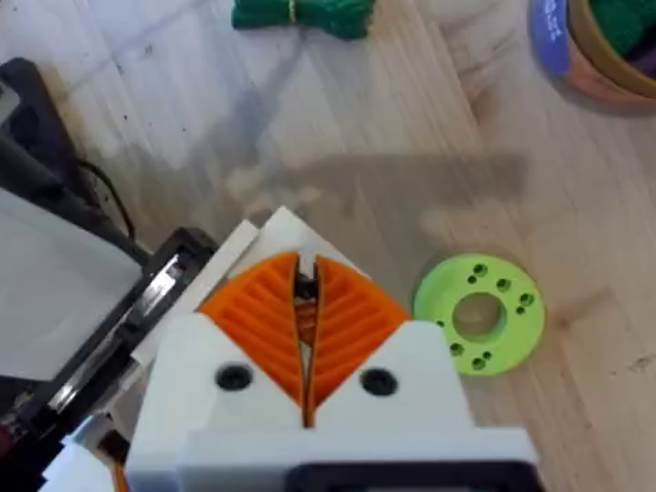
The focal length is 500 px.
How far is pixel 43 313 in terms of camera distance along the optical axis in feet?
0.595

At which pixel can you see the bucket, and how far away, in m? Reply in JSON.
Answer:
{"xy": [614, 69], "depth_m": 0.286}

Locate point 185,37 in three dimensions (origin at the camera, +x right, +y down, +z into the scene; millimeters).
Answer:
(-106, -155, 362)

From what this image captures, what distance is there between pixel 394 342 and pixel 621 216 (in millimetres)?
309

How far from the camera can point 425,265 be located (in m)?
0.382

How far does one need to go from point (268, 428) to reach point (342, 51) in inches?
12.26

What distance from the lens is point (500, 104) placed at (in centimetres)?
36.1

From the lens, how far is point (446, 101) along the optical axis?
0.362 m

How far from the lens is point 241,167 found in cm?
37.5

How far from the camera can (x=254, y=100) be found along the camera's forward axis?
1.205 feet

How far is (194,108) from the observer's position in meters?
0.370

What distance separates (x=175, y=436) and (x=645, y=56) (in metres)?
0.352

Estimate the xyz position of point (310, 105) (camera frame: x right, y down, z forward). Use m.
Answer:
(-0.013, -0.103, 0.366)

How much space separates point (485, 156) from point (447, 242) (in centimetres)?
6.7

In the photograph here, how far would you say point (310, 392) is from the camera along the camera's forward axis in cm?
12.0

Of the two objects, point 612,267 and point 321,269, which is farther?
point 612,267

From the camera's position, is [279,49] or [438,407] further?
[279,49]

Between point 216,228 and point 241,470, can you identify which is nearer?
point 241,470
